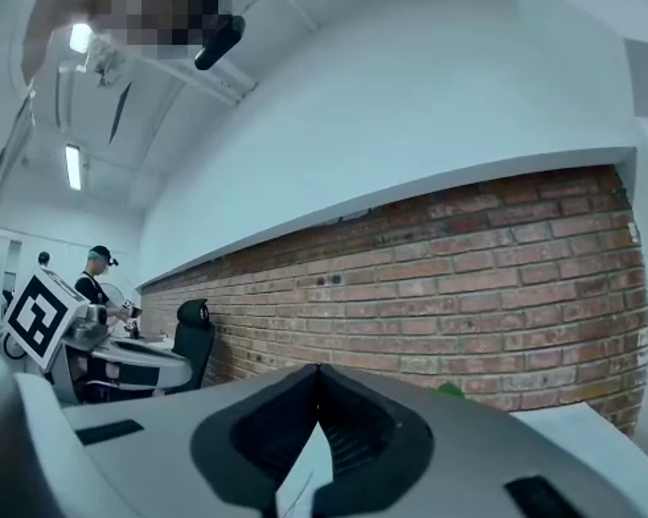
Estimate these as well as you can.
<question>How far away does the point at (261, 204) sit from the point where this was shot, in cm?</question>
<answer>about 86.2 cm</answer>
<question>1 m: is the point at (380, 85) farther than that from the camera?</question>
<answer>no</answer>
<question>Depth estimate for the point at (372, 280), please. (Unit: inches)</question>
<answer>about 25.8 in</answer>
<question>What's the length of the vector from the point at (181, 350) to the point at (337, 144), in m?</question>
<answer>about 1.393 m</answer>
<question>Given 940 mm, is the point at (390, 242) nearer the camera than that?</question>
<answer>yes</answer>
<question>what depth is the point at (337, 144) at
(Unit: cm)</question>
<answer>about 67.3 cm</answer>
